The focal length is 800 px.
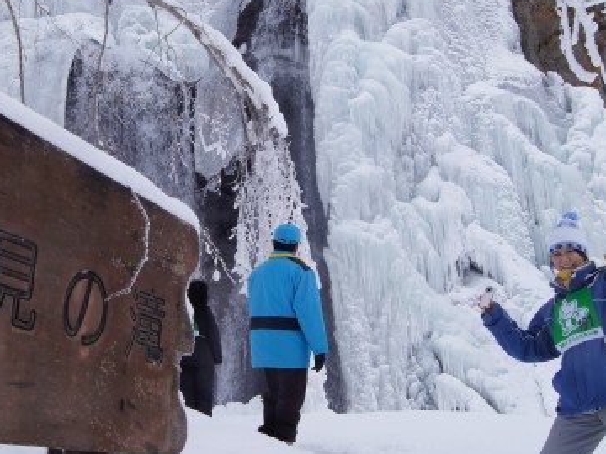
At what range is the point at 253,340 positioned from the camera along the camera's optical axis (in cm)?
380

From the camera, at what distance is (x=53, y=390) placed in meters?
1.61

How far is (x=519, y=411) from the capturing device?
593 cm

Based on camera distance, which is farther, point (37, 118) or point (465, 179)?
point (465, 179)

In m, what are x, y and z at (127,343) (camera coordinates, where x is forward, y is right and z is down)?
(1.86, -0.41, 0.27)

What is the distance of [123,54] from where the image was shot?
7.66 metres

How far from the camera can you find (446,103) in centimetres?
730

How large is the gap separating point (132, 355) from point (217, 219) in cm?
575

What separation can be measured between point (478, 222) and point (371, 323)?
1.31m

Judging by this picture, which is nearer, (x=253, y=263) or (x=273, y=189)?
(x=273, y=189)

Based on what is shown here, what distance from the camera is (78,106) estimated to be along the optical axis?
742 centimetres

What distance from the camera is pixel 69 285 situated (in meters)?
1.67

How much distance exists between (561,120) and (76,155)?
6.82m

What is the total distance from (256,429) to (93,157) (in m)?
2.29

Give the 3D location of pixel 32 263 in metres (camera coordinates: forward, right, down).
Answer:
(1.56, -0.53, 0.07)

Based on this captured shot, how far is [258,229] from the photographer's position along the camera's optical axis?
437 cm

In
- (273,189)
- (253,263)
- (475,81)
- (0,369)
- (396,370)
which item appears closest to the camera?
(0,369)

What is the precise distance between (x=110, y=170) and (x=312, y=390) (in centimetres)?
491

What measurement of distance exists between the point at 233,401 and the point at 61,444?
5.38m

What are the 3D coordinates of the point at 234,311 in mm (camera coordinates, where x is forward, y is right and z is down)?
(7233, -615, 755)

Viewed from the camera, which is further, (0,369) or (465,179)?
(465,179)

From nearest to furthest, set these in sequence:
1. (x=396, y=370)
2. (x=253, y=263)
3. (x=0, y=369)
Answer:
(x=0, y=369) → (x=253, y=263) → (x=396, y=370)

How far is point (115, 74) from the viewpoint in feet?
25.0
